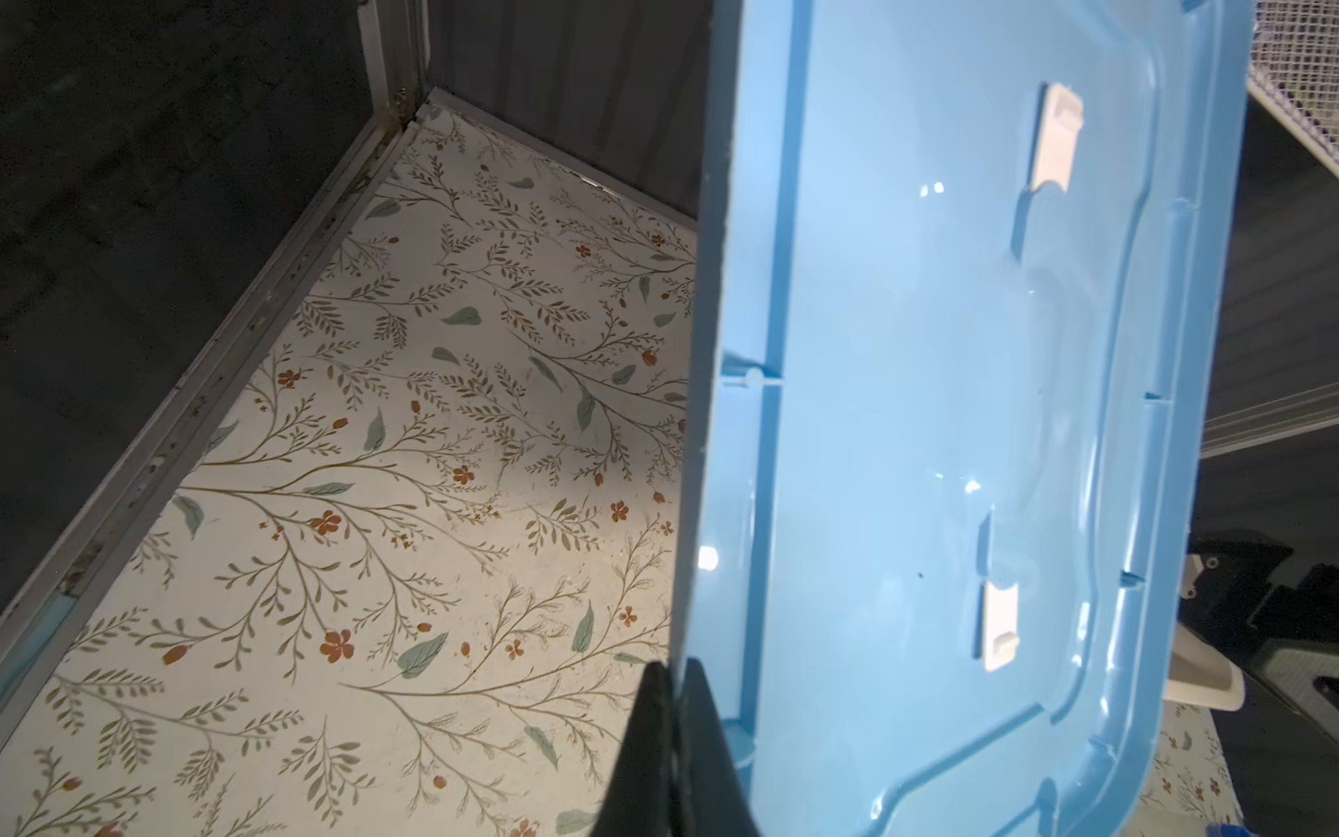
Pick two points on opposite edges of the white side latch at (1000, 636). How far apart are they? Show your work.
Actual size ≈ 2.7 cm
Endpoints: (1000, 589), (1000, 667)
Size in the image = 667 − 589 = 78 px
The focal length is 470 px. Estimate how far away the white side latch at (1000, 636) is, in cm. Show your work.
Distance = focal length × actual size / size in the image = 470 × 2.7 / 78 = 16.3 cm
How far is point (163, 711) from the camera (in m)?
0.263
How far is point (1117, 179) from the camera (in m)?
0.158
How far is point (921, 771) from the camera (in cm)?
14.4
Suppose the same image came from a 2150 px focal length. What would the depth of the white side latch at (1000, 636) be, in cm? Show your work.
Distance = focal length × actual size / size in the image = 2150 × 2.7 / 78 = 74.4 cm
